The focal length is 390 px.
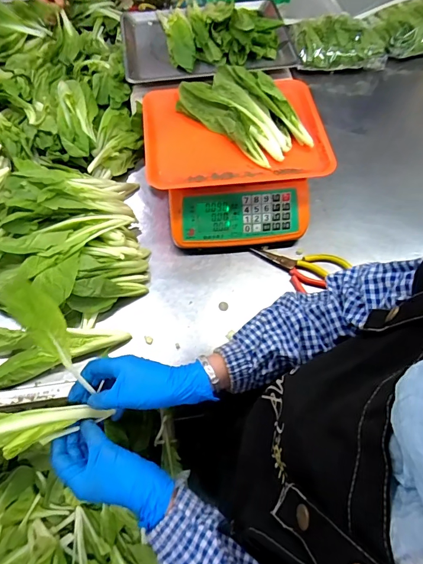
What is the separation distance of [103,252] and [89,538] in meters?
0.497

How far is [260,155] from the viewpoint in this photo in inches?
24.51

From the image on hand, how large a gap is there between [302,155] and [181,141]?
20.3 centimetres

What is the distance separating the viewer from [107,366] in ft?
1.487

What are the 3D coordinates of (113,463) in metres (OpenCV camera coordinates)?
(-0.103, 0.187, 0.401)

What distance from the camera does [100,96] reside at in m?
0.781

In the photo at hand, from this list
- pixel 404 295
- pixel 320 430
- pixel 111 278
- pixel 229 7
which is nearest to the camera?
pixel 320 430

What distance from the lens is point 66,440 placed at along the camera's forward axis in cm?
42.8

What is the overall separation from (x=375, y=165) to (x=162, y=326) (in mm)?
534

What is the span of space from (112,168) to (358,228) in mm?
469

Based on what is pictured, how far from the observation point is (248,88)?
0.636m

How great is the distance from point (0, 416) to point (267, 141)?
54.0 centimetres

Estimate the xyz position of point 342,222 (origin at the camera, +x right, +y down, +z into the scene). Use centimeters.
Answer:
(23.0, -10.8, 71.0)

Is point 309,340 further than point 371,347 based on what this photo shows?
Yes

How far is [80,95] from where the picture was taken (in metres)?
0.729

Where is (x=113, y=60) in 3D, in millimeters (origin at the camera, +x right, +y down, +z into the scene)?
(-201, -455, 756)

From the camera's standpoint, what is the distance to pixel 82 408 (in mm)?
443

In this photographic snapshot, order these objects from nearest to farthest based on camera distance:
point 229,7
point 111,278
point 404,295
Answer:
point 404,295 → point 111,278 → point 229,7

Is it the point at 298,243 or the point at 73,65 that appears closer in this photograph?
the point at 298,243

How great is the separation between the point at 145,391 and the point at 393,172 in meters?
0.662

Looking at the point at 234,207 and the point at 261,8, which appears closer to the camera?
the point at 234,207

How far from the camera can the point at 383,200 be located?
2.465 ft

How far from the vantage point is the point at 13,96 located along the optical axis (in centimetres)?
66.9
